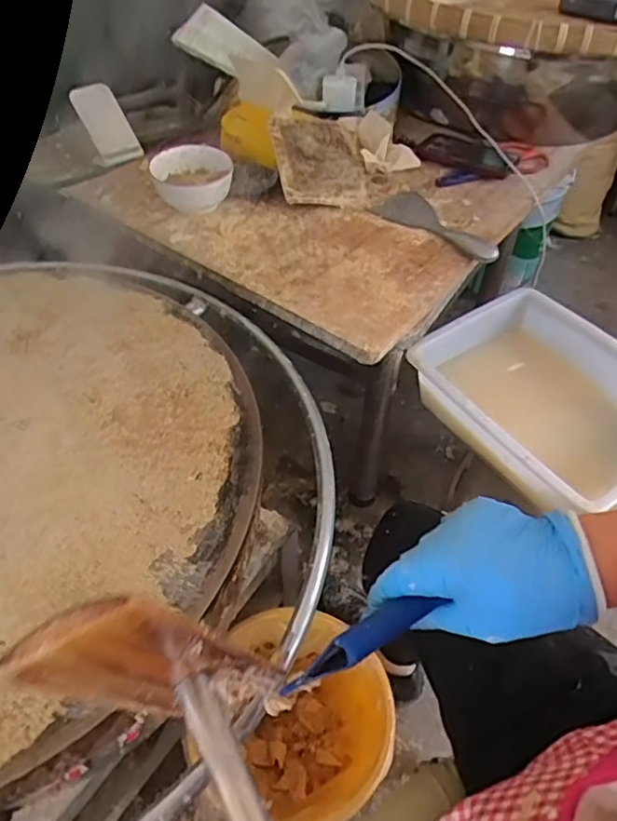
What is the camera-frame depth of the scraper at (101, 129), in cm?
98.0
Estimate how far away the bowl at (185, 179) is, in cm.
89.4
